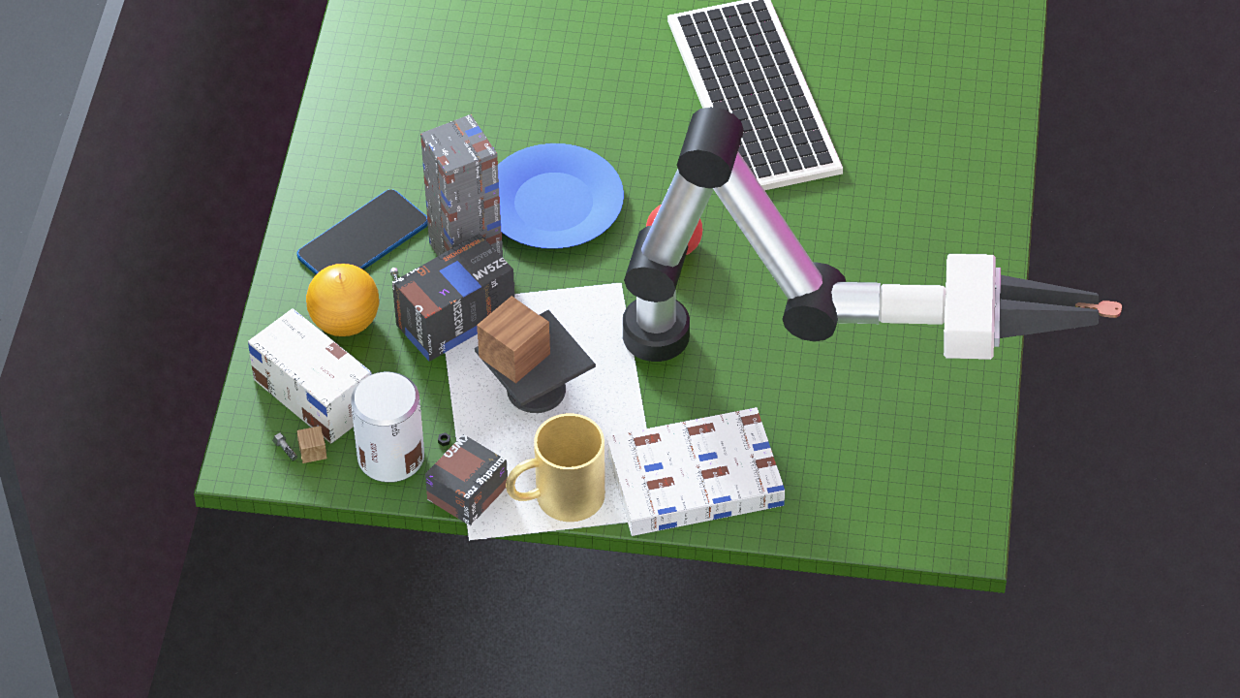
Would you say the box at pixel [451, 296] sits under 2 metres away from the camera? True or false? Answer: False
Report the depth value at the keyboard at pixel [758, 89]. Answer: 3.84 metres
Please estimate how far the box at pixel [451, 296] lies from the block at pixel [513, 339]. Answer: 0.13 metres
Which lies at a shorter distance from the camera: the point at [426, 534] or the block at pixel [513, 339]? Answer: The block at pixel [513, 339]
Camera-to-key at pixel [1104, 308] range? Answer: 3.39 metres
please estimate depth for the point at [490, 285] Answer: 3.57 metres
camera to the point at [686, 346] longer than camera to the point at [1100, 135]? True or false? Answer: False
